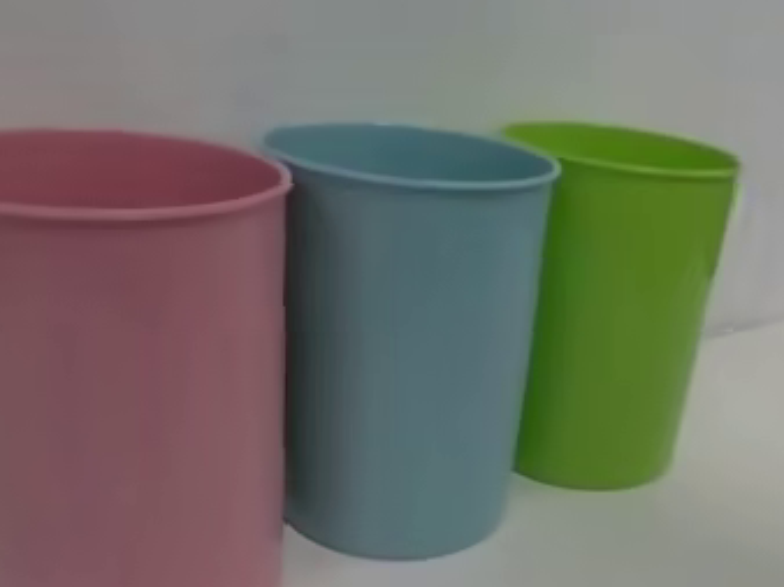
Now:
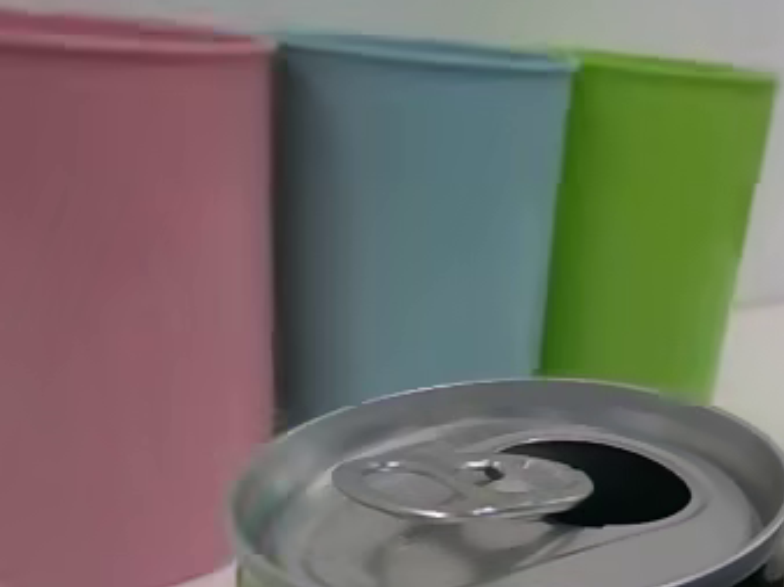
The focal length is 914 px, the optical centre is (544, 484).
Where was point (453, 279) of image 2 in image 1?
[447, 370]
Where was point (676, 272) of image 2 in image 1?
[646, 343]
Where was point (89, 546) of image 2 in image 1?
out of view
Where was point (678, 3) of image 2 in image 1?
[646, 70]
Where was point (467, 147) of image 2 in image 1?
[461, 257]
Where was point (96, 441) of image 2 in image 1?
[133, 542]
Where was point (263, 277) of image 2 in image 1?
[277, 380]
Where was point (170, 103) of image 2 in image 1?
[205, 254]
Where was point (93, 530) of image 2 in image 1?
out of view
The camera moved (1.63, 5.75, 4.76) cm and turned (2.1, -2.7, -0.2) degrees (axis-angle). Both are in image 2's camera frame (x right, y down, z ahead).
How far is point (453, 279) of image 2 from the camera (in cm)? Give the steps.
Same point in image 1: (447, 370)
Lens distortion: small
Corrected for the turn = (447, 370) rotated by (-2.1, 2.7, 0.2) degrees = (491, 404)
Shift in y = 404 - 279 = 125 px
Pixels from centre = 404 - 484 = -80 px
Depth = (focal length · move down - pixels from centre · move ahead) / shift = (914 · 5.75 - (-80) · 4.76) / 125 = (5255.5 - (-380.8)) / 125 = 5636.3 / 125 = 45.1 cm
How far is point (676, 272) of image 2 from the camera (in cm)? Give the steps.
Same point in image 1: (646, 343)
Lens distortion: small
Corrected for the turn = (646, 343) rotated by (-2.1, 2.7, 0.2) degrees = (690, 377)
Shift in y = 377 - 272 = 105 px
Pixels from centre = 377 - 484 = -107 px
Depth = (focal length · move down - pixels from centre · move ahead) / shift = (914 · 5.75 - (-107) · 4.76) / 105 = (5255.5 - (-509.32)) / 105 = 5764.82 / 105 = 54.9 cm
